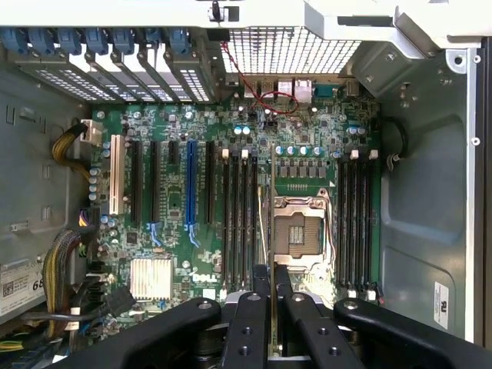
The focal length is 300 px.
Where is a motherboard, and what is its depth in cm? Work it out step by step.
Pixel: (207, 192)
Endpoints: (98, 219), (378, 203)
Size in the image = sqrt((378 - 98)**2 + (219 - 203)**2) = 280 px
Actual size ~ 30.7 cm
Depth = focal length * actual size / size in the image = 300 * 30.7 / 280 = 32.9 cm
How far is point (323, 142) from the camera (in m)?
0.332
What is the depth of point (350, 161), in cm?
32.5
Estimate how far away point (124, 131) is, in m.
0.338
